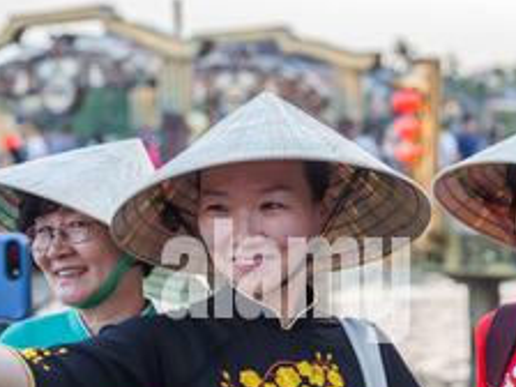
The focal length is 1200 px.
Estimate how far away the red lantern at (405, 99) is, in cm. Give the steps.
Edges: (391, 100), (423, 100)
Physical size ≈ 33.9 cm
Size in pixels = 423 − 391 = 32 px
Distance = focal length × physical size ÷ size in pixels = 1200 × 33.9 ÷ 32 = 1271.2 cm
